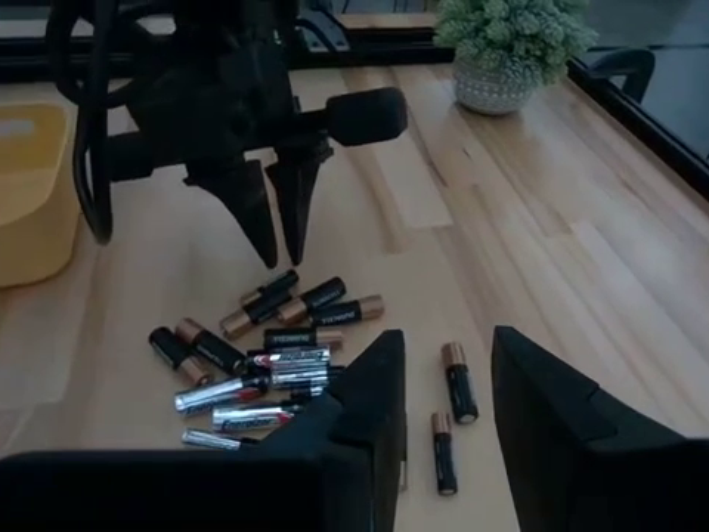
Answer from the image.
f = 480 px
Input: Which one is closer up, the surface at 279,266 or the surface at 279,387? Tell me briefly.
Output: Closer: the surface at 279,387
Input: Which one is closer up, the surface at 686,68 or the surface at 643,340? Tell me briefly.
Output: Closer: the surface at 643,340
Input: Which one is closer up, the surface at 625,432 or the surface at 262,62? Tell me briefly.
Output: Closer: the surface at 625,432
Input: For this image, determine the depth of the surface at 309,117. Round it. Tell me briefly.
Output: 11 inches from the camera.
Input: Please compute the straight-line distance between the surface at 262,62 and the surface at 279,266. Round it. Tell me briefly.
Output: The distance is about 6 inches.
